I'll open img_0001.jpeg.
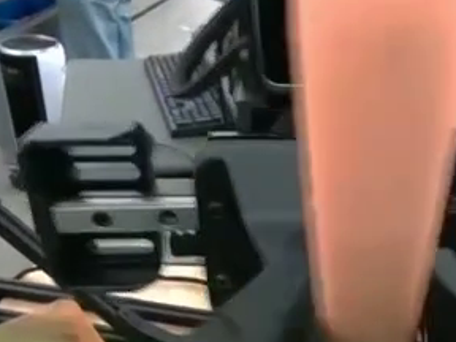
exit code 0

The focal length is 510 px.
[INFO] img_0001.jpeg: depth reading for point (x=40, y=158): 16cm
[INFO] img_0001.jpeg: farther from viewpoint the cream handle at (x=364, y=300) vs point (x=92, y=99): point (x=92, y=99)
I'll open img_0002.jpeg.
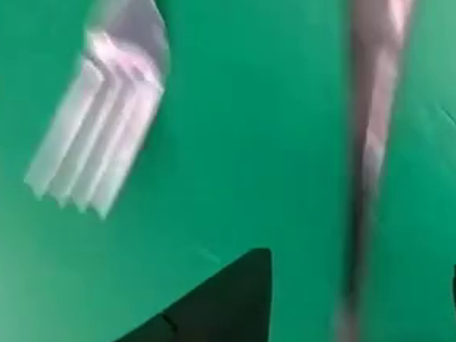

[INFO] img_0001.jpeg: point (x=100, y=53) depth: 245cm
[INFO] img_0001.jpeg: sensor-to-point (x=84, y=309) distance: 69cm
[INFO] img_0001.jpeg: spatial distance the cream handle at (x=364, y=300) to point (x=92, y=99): 121cm
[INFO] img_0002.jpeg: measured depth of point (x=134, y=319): 16cm
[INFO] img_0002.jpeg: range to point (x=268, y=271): 10cm
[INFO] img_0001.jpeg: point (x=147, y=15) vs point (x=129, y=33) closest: point (x=129, y=33)
